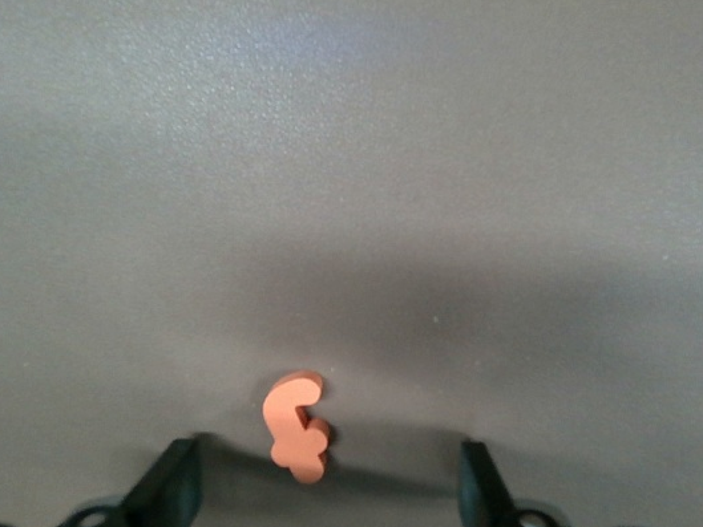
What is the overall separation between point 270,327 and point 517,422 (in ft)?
0.253

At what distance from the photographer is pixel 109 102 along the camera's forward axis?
14.3 cm

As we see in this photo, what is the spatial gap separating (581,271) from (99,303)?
13.8cm

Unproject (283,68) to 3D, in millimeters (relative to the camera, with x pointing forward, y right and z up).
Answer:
(139, -18, 52)

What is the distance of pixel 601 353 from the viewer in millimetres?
143

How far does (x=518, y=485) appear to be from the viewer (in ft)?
0.492

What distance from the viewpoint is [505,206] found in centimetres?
14.0

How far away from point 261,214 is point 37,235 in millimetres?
65

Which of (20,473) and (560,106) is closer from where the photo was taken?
(560,106)

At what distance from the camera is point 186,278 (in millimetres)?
148

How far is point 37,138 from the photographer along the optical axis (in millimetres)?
146

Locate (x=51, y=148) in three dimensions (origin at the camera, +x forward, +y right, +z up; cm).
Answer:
(14.6, -8.4, 3.2)

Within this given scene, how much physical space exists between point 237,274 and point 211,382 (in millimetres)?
34

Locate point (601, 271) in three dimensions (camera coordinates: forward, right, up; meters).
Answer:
(0.140, 0.070, -0.002)

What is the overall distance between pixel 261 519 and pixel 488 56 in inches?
5.89

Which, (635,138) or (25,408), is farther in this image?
(25,408)

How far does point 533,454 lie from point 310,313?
0.078 meters

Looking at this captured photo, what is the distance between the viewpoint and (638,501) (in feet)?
0.486

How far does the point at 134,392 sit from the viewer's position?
0.154 metres

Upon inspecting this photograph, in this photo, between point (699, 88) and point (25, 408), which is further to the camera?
point (25, 408)

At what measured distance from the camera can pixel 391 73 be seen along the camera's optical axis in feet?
0.451
